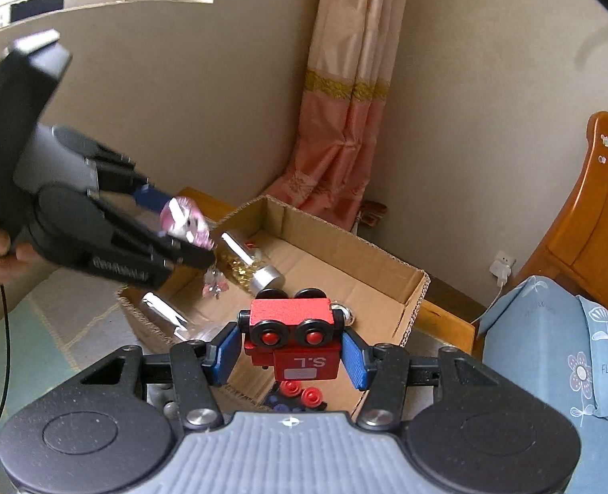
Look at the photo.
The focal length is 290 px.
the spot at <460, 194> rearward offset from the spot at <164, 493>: 954 millimetres
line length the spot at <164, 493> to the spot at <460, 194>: 1153 millimetres
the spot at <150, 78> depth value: 392 millimetres
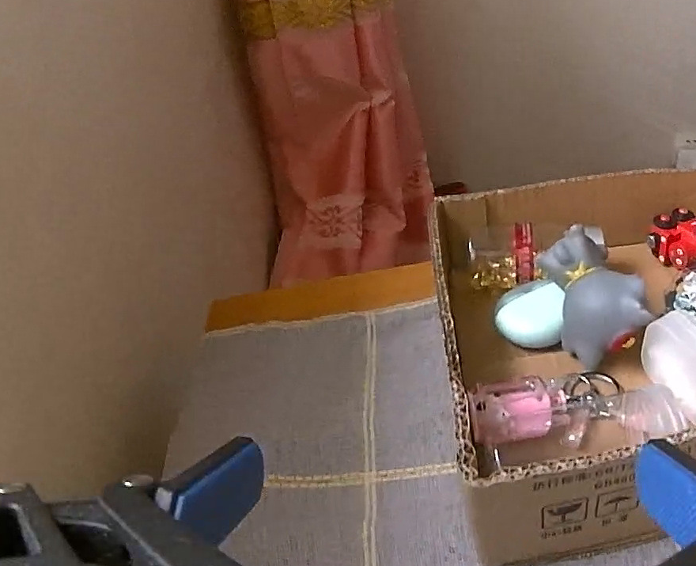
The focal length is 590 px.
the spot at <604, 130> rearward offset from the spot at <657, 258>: 748 millimetres
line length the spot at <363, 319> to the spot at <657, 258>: 226 millimetres
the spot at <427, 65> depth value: 1102 millimetres
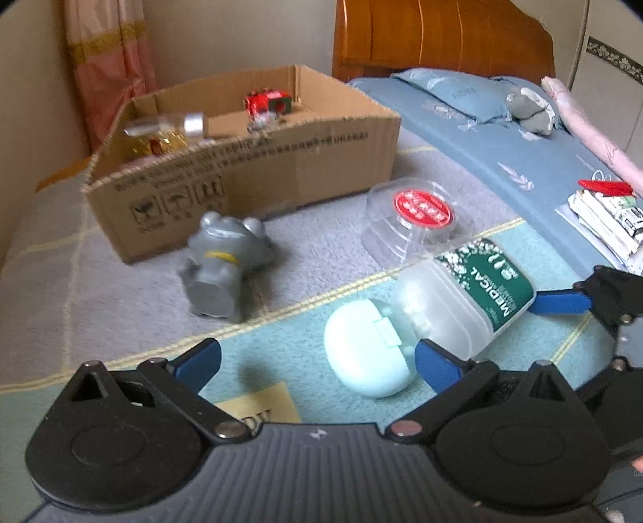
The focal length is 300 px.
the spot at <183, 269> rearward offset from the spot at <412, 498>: 115 millimetres
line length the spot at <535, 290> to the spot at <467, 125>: 781 millimetres
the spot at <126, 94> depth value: 585 millimetres
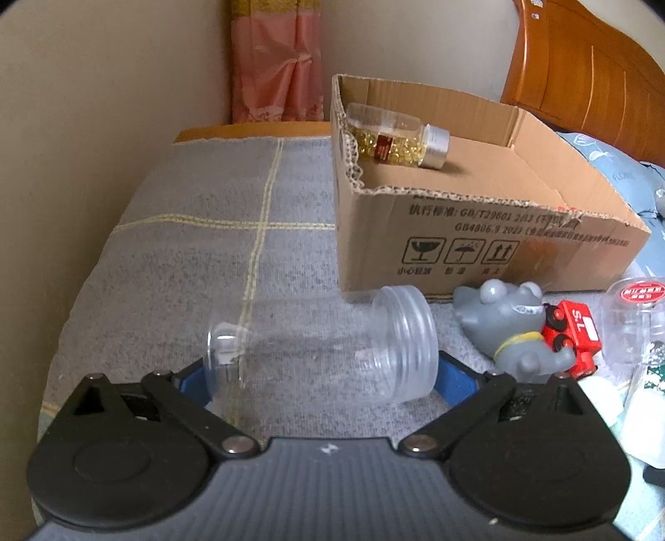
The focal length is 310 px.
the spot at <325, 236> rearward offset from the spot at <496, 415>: 143 millimetres
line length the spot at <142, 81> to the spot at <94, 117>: 120 millimetres
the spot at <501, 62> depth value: 821 millimetres
